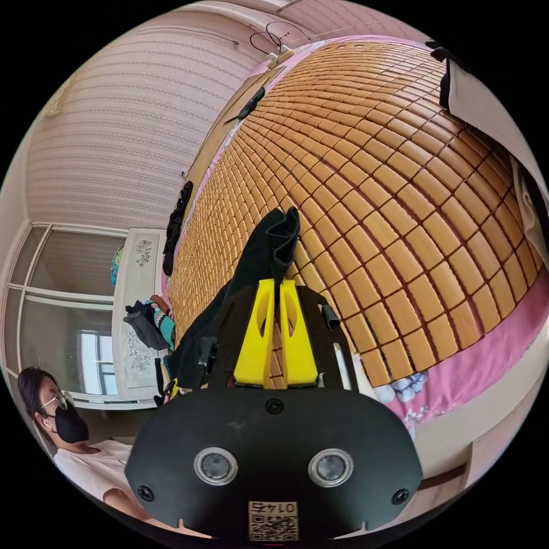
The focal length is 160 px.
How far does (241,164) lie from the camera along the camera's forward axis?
0.349m

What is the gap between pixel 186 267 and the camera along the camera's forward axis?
0.641m

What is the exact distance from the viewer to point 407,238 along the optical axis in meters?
0.106

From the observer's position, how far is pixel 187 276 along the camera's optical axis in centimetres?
61.6

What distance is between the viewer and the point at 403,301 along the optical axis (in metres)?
0.107

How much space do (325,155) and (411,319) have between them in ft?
0.688

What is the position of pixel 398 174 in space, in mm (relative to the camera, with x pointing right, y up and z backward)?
(116, 100, -106)

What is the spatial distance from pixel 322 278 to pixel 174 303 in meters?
0.944

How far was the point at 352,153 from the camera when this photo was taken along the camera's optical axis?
0.139 meters

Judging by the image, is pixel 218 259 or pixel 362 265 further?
pixel 218 259

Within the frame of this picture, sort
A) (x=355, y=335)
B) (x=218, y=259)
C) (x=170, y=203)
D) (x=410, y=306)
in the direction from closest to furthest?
(x=410, y=306) → (x=355, y=335) → (x=218, y=259) → (x=170, y=203)

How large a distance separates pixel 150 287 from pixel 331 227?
63.60 inches

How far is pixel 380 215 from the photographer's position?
0.406 ft

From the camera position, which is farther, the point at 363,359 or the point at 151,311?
the point at 151,311

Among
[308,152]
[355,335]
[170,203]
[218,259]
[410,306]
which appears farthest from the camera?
[170,203]

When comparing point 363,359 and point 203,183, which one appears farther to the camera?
point 203,183

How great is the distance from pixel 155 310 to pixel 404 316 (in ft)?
3.541

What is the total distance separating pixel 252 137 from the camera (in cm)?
32.7

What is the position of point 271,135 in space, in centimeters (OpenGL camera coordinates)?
(-1.0, 31.1, -26.3)

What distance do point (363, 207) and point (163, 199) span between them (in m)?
1.897

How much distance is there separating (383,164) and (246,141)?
0.402m

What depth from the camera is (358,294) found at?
0.450 ft

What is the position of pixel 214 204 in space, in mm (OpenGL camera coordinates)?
(-189, 231, -441)
